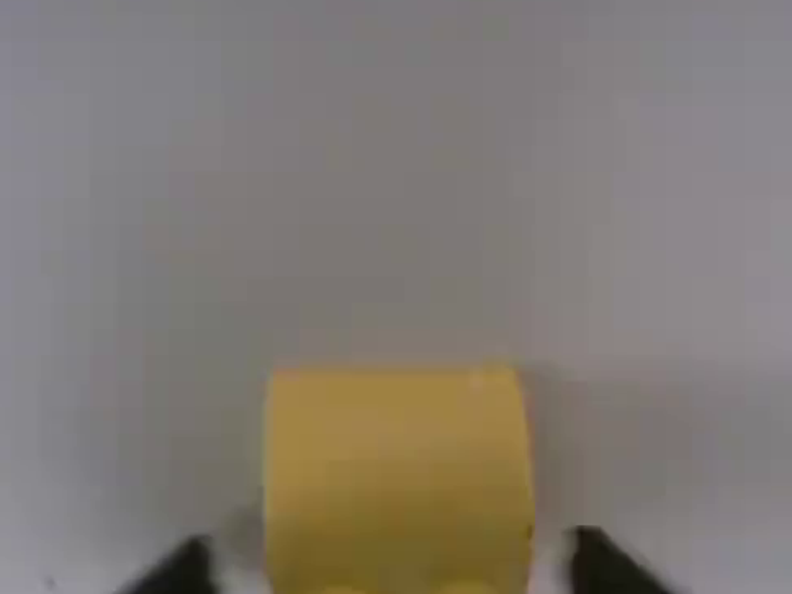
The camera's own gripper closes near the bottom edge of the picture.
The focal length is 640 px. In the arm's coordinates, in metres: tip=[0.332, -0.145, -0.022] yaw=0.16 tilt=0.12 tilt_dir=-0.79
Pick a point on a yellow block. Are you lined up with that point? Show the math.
Yellow block: pixel (398, 483)
Spot straight below the gripper: (395, 566)
Offset right in the image ≈ 0.000 m
Offset up in the image ≈ 0.025 m
Image right, in the arm's axes = (cos(yaw), sin(yaw)) = (cos(0.16), sin(0.16)) = (0.987, 0.159)
Image up, in the arm's axes = (-sin(yaw), cos(yaw)) = (-0.159, 0.987)
Move = offset right * image right + offset up * image up = 0.000 * (0.987, 0.159) + 0.025 * (-0.159, 0.987) = (-0.004, 0.025) m
Target = tip + move = (0.332, -0.145) + (-0.004, 0.025) = (0.328, -0.120) m
Length of the move = sqrt((-0.004)^2 + 0.025^2) = 0.025 m
Lined up (within 0.02 m)? 0.025 >= 0.02, so no
